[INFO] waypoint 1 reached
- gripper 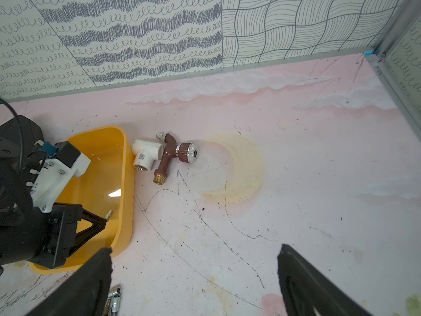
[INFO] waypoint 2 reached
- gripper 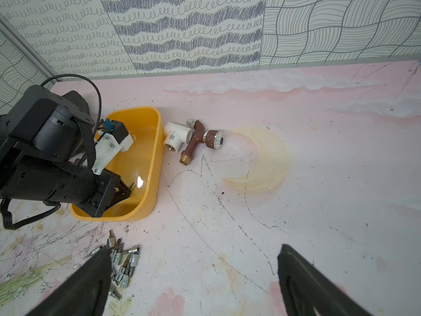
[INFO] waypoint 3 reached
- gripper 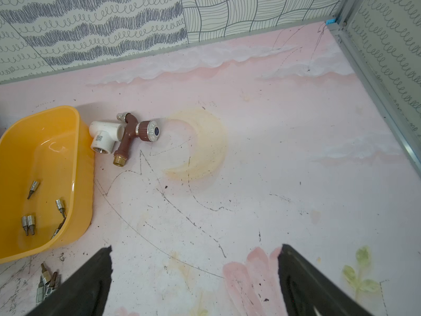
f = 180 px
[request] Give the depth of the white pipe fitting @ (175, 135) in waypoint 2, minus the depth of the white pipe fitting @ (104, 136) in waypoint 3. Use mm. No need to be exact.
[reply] 56
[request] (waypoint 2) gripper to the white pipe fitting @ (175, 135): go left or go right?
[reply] left
